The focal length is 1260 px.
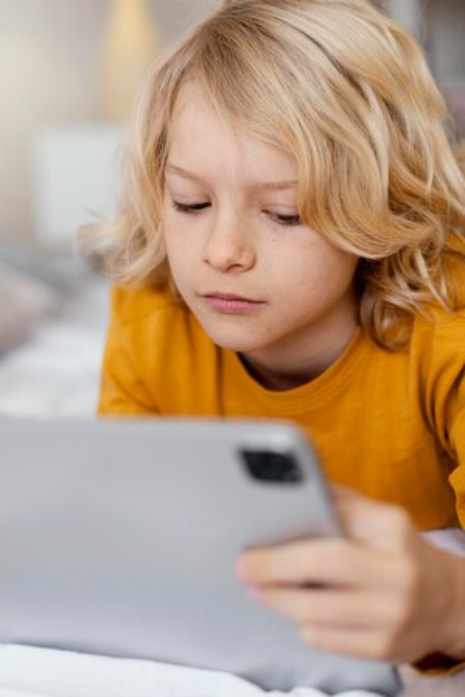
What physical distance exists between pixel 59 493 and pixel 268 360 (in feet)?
1.48

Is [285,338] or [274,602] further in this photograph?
[285,338]

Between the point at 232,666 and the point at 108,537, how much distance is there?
13cm

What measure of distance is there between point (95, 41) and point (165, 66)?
255cm

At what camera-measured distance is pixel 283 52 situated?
927 mm

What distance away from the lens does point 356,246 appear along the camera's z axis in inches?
37.3

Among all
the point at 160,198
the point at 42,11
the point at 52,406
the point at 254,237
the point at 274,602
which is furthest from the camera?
the point at 42,11

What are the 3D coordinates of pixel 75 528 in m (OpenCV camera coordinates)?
(-0.08, 0.09, 0.67)

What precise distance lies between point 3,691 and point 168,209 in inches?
15.2

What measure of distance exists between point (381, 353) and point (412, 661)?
0.36 meters

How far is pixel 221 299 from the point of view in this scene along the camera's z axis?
0.92 m

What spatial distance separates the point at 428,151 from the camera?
3.21 ft

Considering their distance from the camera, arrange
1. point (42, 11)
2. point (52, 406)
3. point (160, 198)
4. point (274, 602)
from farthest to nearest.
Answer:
point (42, 11) > point (52, 406) > point (160, 198) > point (274, 602)

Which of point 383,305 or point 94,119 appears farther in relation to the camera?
point 94,119

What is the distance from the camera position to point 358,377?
3.39 feet

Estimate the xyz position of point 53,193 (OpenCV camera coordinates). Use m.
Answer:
(-0.41, -0.36, 2.89)

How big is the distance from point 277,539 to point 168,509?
6cm

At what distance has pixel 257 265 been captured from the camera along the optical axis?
90 cm

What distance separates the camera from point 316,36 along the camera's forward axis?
3.06 feet

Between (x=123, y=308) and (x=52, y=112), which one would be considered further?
(x=52, y=112)

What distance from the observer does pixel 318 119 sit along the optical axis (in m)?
0.91

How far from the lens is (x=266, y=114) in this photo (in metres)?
0.90

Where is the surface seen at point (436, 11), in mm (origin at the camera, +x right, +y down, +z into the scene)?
(758, -1252, 4672)
